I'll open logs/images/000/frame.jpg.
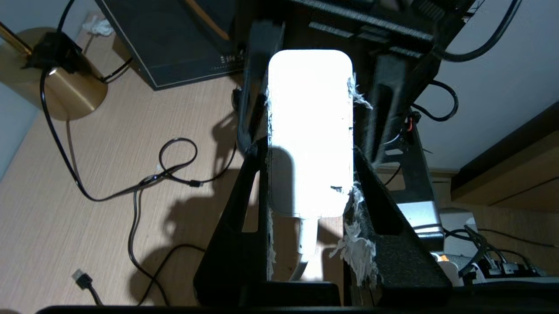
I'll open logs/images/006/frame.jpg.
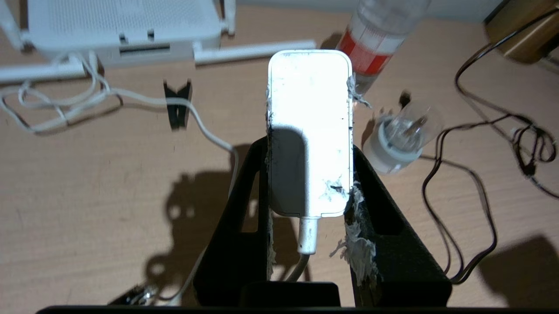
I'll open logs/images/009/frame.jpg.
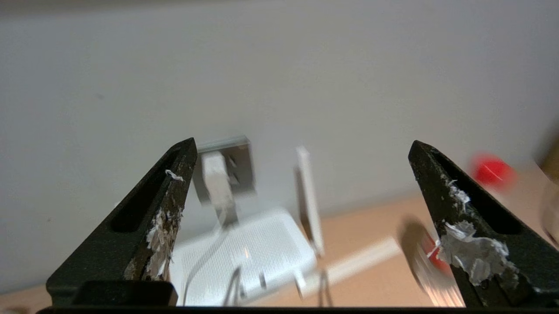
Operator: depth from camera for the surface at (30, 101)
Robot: about 33.9 cm
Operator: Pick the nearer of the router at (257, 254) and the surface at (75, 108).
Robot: the surface at (75, 108)
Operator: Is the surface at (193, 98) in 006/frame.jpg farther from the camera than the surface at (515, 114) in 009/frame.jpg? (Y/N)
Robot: N
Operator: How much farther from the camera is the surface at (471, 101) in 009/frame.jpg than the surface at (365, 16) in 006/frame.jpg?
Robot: 22.3 cm
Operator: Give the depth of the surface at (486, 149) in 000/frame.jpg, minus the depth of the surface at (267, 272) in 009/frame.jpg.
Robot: 74.8 cm
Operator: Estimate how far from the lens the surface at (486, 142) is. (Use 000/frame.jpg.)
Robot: about 113.1 cm
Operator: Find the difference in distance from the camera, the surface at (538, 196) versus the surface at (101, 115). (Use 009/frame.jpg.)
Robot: about 11.7 cm
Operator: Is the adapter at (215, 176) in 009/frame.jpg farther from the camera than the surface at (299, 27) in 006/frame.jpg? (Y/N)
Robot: N
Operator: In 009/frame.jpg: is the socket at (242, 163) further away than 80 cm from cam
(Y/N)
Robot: N
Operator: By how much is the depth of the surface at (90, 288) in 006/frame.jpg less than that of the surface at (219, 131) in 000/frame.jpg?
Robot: 25.4 cm
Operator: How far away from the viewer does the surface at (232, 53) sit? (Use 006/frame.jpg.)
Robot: about 41.5 cm
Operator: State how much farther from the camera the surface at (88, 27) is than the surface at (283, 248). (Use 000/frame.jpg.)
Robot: about 22.8 cm
